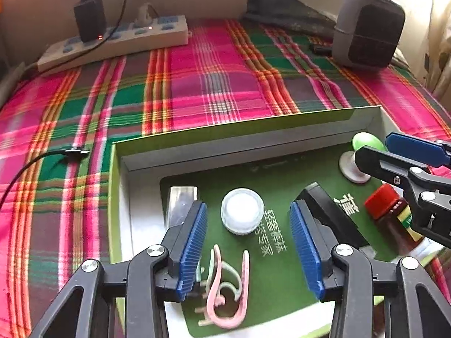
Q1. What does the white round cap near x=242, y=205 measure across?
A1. 2.7 cm.

